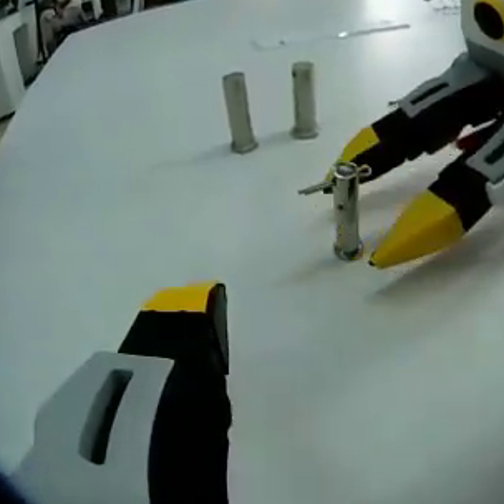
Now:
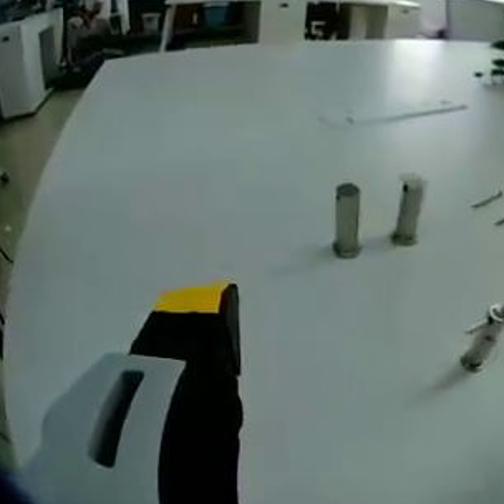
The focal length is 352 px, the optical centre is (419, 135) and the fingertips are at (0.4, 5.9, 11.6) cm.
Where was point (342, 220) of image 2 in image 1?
[232, 112]
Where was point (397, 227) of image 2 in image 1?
[295, 121]
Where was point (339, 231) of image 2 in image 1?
[232, 125]
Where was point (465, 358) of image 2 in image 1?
[337, 246]
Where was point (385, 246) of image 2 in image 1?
[283, 140]
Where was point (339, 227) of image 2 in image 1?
[231, 121]
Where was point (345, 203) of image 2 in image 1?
[232, 91]
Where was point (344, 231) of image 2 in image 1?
[235, 123]
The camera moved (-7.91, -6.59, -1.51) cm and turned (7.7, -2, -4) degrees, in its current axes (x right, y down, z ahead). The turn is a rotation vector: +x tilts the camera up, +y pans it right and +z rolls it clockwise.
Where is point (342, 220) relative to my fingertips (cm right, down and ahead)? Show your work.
In image 1: (232, 112)
Lens distortion: too large to triangulate
Depth: about 27.5 cm
Right of the camera: about -6.2 cm
Down from the camera: about 7.0 cm
Offset = (right, down, depth) - fingertips = (-6.2, 7.0, 27.5) - (0.4, 5.9, 11.6) = (-6.6, 1.1, 15.9) cm
Is that point where the fingertips would close? no
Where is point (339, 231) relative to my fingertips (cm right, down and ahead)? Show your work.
In image 1: (232, 125)
Lens distortion: too large to triangulate
Depth: about 28.1 cm
Right of the camera: about -6.8 cm
Down from the camera: about 8.1 cm
Offset = (right, down, depth) - fingertips = (-6.8, 8.1, 28.1) - (0.4, 5.9, 11.6) = (-7.2, 2.2, 16.5) cm
Is that point where the fingertips would close? no
